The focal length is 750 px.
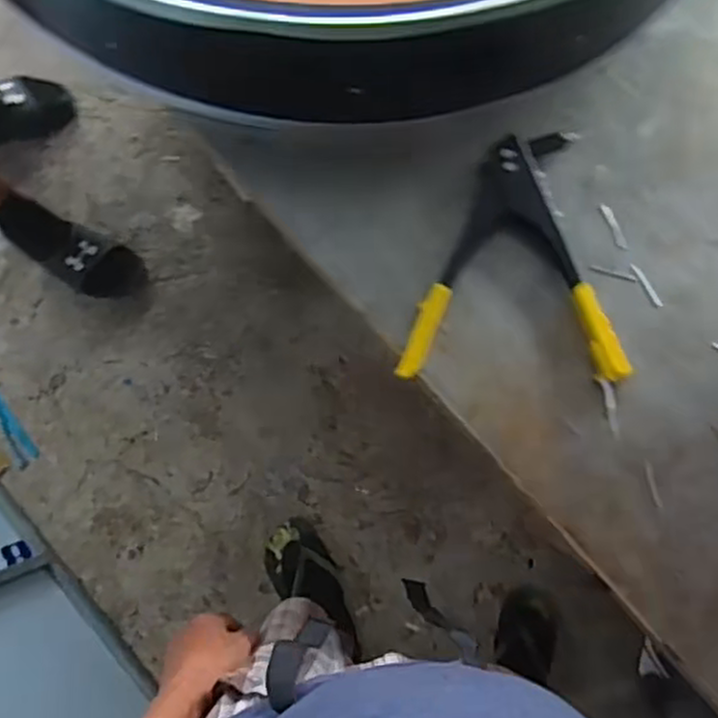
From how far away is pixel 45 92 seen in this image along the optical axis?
60.77 inches

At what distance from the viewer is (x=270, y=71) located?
801 mm

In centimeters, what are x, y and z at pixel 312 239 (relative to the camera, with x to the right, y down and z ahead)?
(-4.1, -10.9, 70.2)

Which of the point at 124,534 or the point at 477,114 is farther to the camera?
the point at 124,534

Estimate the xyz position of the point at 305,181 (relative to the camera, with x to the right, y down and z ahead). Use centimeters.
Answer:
(-4.8, -16.5, 71.4)

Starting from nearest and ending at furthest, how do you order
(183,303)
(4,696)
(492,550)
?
(4,696) → (492,550) → (183,303)

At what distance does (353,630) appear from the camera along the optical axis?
52.32 inches

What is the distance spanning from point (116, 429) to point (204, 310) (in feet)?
0.917

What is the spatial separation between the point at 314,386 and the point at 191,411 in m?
0.232

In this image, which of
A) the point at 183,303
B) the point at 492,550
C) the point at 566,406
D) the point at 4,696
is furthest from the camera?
the point at 183,303

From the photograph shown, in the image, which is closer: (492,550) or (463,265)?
(463,265)

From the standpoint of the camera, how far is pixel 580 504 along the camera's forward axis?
63.2 centimetres

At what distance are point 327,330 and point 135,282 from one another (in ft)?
1.243

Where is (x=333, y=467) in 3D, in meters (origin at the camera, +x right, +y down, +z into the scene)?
(-0.045, 0.204, 1.401)

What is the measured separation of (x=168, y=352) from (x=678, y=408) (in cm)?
106.2

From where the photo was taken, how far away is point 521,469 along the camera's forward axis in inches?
25.16

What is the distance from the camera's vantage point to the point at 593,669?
128.0 centimetres

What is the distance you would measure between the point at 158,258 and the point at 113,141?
25.9cm

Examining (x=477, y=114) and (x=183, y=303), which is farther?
(x=183, y=303)

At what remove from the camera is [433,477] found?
53.55 inches

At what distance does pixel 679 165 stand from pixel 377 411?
806 millimetres

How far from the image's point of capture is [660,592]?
2.014 feet

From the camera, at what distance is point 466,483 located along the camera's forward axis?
1356 mm
